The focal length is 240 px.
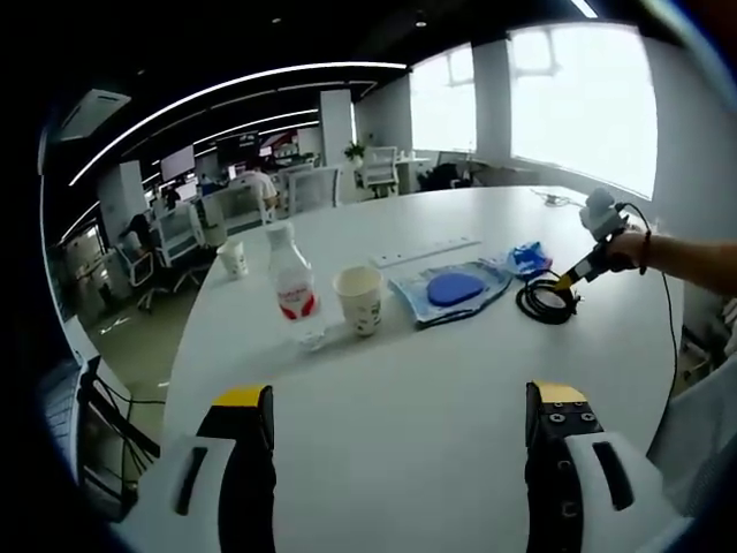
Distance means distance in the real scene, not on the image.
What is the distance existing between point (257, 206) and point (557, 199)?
7.574ft

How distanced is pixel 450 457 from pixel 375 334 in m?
0.203

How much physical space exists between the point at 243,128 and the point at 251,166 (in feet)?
11.482

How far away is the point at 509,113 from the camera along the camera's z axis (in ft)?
6.898

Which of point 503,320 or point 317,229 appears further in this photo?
point 317,229

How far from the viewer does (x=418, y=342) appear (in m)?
0.330

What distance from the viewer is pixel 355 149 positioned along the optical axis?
3.192 metres

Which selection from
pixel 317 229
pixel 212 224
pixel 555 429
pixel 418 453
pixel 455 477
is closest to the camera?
pixel 555 429

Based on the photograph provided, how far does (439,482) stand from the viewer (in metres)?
0.168

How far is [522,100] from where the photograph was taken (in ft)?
6.132

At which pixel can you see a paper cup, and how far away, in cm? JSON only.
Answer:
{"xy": [359, 297], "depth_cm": 30.1}

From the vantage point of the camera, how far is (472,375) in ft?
0.901

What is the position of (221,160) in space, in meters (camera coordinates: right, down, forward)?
(-2.151, -1.551, 2.213)

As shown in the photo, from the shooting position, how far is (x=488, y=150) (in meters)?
2.647

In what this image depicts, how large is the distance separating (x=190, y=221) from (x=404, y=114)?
13.424 feet

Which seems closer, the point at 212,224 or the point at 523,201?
the point at 523,201

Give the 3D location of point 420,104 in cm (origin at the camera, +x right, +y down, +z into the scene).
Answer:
(50.2, -318.1, 344.4)

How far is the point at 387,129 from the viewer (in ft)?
14.947
